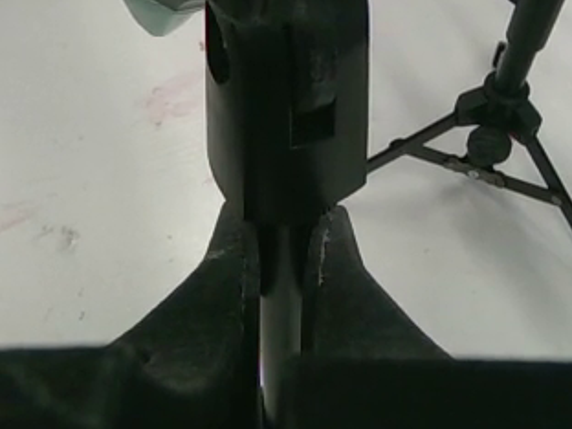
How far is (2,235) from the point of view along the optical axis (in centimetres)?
40.8

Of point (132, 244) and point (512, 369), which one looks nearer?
point (512, 369)

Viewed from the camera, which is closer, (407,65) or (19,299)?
(19,299)

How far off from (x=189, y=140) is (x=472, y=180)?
171mm

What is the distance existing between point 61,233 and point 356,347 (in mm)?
354

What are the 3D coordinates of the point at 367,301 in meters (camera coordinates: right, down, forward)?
(0.011, 0.011, 0.096)

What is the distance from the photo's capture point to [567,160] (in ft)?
1.41

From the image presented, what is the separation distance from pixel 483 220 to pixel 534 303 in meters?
0.05

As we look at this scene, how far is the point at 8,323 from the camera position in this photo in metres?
0.39

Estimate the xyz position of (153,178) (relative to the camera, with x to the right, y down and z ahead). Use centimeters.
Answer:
(-7.7, -2.2, 42.5)

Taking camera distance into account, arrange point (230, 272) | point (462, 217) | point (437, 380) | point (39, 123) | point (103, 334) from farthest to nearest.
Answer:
point (39, 123)
point (462, 217)
point (103, 334)
point (230, 272)
point (437, 380)

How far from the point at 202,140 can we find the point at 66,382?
40.8 centimetres

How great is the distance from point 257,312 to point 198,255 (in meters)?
0.31

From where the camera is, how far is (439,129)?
37.0 centimetres

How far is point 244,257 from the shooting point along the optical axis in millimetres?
112

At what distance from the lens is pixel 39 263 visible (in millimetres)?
400

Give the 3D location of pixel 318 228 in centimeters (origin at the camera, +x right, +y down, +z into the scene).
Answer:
(0.5, 0.2, 12.0)

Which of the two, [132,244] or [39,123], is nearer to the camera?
[132,244]

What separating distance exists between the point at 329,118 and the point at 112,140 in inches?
13.99

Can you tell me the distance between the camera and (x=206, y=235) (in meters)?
0.41

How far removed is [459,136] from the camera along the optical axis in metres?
0.44

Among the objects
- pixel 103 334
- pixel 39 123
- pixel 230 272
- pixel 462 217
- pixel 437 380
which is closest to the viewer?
pixel 437 380

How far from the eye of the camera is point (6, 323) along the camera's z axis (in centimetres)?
38.5
